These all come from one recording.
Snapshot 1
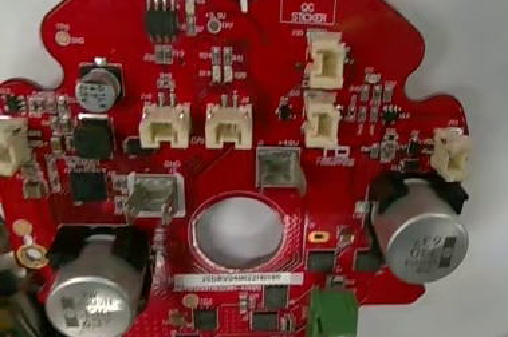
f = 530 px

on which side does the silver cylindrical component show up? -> right
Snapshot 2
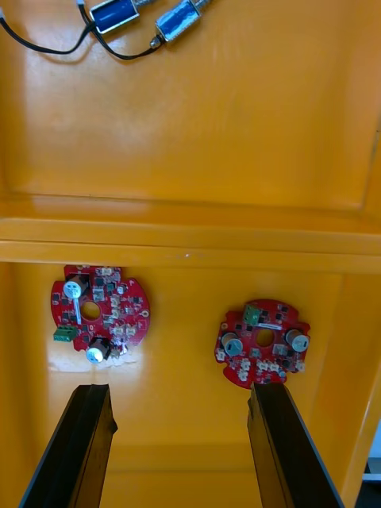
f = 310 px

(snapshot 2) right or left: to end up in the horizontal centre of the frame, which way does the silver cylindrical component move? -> left
